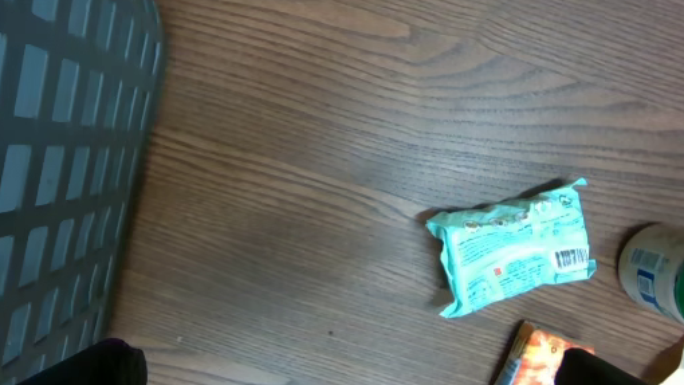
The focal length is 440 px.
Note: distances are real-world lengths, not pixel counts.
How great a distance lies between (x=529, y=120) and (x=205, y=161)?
0.24 m

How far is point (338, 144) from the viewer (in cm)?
32.8

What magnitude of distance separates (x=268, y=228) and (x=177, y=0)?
0.18m

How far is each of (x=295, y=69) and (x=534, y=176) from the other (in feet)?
0.65

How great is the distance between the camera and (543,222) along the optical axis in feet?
1.00

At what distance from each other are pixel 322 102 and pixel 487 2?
142 mm

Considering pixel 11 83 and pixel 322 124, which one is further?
pixel 322 124

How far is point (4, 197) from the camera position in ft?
0.53

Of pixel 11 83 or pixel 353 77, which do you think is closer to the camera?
pixel 11 83

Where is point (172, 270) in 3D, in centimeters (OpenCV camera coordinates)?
(-13.0, 6.0, 33.3)

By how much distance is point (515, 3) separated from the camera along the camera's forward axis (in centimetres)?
32.3

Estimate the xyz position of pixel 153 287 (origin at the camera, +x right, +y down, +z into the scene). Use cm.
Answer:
(-14.5, 7.4, 33.4)

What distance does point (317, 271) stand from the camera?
0.33 m

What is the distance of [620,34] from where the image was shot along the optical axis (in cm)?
32.5

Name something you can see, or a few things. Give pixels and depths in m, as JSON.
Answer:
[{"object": "dark grid basket", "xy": [11, 171], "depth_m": 0.161}]

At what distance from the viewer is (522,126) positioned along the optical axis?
328 millimetres

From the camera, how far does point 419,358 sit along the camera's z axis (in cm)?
33.9

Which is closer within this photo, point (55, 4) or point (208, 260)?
point (55, 4)
